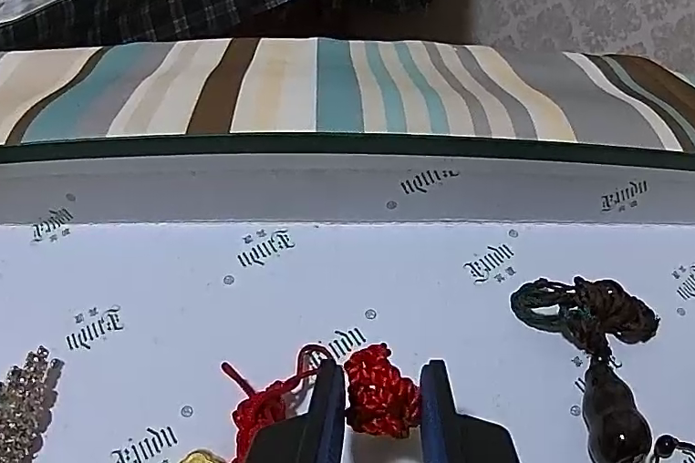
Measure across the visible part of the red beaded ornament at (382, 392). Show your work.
True span ≈ 2.1 cm
Endpoints: (380, 343), (385, 434)
Apparent span = √((385 - 380)² + (434 - 343)²) = 91 px
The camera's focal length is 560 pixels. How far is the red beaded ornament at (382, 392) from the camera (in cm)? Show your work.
Depth = focal length · true span / apparent span = 560 · 2.1 / 91 = 12.9 cm
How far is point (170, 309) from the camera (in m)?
0.157
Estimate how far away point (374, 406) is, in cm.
12.2
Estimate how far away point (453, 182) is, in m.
0.177
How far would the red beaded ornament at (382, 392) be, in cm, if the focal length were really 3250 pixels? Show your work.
Depth = focal length · true span / apparent span = 3250 · 2.1 / 91 = 75.0 cm
